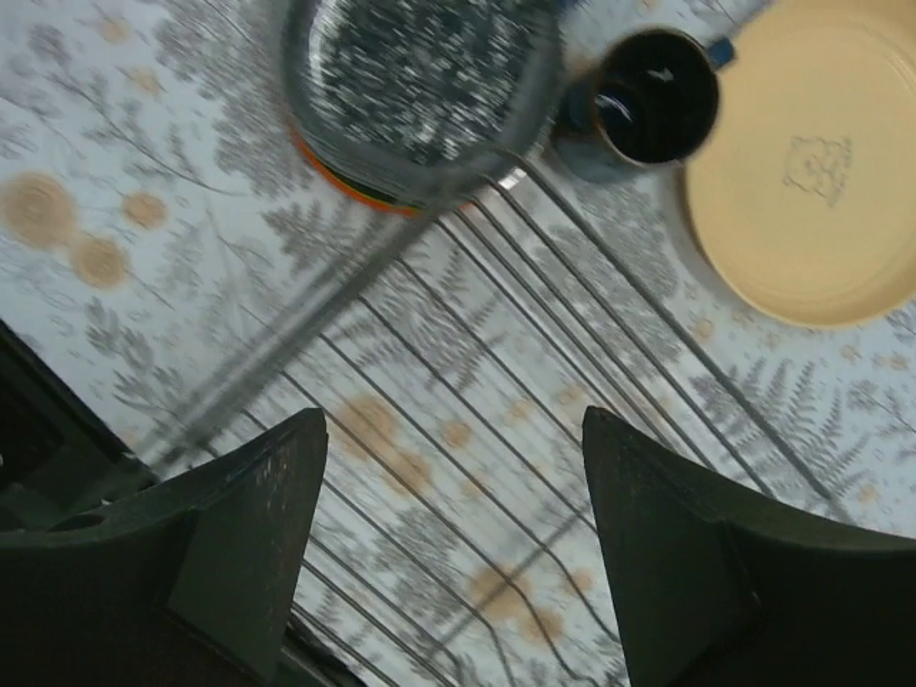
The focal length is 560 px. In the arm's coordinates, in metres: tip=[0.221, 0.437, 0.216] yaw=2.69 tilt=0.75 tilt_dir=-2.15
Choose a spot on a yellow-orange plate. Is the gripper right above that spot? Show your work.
Yellow-orange plate: pixel (803, 179)
Spot straight below the gripper: (417, 340)
Error right in the picture ~ 0.246 m
Error up in the picture ~ 0.102 m
Picture right, in the arm's axes = (cos(yaw), sin(yaw)) = (cos(2.69), sin(2.69)) = (-0.900, 0.436)
Picture up, in the arm's axes = (-sin(yaw), cos(yaw)) = (-0.436, -0.900)
Move = error right * picture right + error up * picture up = 0.246 * (-0.900, 0.436) + 0.102 * (-0.436, -0.900) = (-0.266, 0.015) m
New position = tip + move = (0.221, 0.437) + (-0.266, 0.015) = (-0.045, 0.452) m
Length of the move = sqrt((-0.266)**2 + 0.015**2) = 0.266 m
Lined up (within 0.02 m)? 0.266 >= 0.02, so no
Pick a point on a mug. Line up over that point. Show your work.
Mug: pixel (640, 113)
Spot straight below the gripper: (417, 340)
Error right in the picture ~ 0.126 m
Error up in the picture ~ 0.131 m
Picture right, in the arm's axes = (cos(yaw), sin(yaw)) = (cos(2.69), sin(2.69)) = (-0.900, 0.436)
Picture up, in the arm's axes = (-sin(yaw), cos(yaw)) = (-0.436, -0.900)
Move = error right * picture right + error up * picture up = 0.126 * (-0.900, 0.436) + 0.131 * (-0.436, -0.900) = (-0.171, -0.063) m
New position = tip + move = (0.221, 0.437) + (-0.171, -0.063) = (0.050, 0.374) m
Length of the move = sqrt((-0.171)**2 + (-0.063)**2) = 0.182 m
Already lined up (within 0.02 m)? 0.182 >= 0.02, so no
